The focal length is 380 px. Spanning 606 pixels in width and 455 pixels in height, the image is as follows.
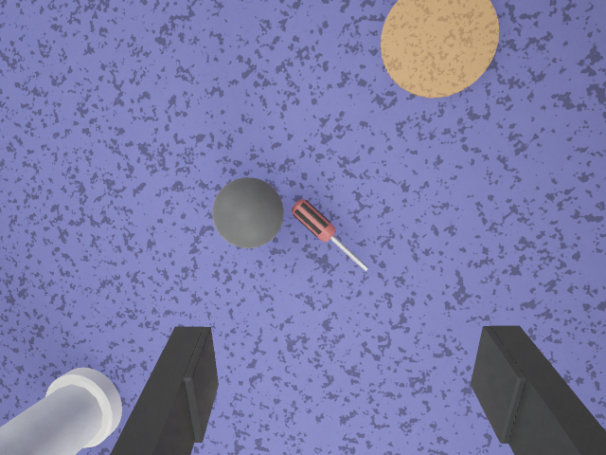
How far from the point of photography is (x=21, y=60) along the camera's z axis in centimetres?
42.2

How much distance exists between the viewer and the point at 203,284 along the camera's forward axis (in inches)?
16.14

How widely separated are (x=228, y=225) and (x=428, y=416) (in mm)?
275

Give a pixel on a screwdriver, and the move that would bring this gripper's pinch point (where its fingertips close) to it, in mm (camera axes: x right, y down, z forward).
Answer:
(321, 227), offset (6, -37, 253)

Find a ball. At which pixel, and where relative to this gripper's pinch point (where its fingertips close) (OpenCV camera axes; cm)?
[248,212], offset (-5.8, -4.9, 21.7)

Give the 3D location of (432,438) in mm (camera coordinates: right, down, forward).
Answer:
(130, 212, 381)

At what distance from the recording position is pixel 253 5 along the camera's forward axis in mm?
367

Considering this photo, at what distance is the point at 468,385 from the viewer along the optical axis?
0.37 meters

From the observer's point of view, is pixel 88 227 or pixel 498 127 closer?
pixel 498 127

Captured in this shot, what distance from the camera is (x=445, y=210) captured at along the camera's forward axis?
0.35m

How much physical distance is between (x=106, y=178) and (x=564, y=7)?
0.47 meters

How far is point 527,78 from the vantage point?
12.98 inches

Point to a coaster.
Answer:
(438, 45)

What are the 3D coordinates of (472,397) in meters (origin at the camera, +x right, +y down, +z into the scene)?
(0.165, 0.166, 0.369)

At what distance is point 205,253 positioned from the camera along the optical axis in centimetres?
40.5

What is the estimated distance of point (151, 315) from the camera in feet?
1.40

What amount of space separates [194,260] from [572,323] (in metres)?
0.37

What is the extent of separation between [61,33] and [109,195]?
0.18m

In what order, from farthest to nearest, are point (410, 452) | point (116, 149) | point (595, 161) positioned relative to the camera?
point (116, 149) > point (410, 452) > point (595, 161)

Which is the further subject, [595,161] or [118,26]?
[118,26]
